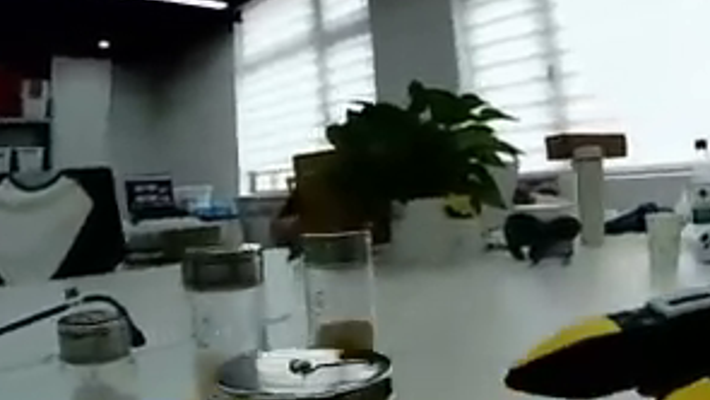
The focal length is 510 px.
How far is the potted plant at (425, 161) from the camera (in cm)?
104.2
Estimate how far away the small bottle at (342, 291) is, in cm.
40.3
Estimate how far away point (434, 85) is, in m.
2.87
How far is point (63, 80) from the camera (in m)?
4.75
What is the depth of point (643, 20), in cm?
192.6
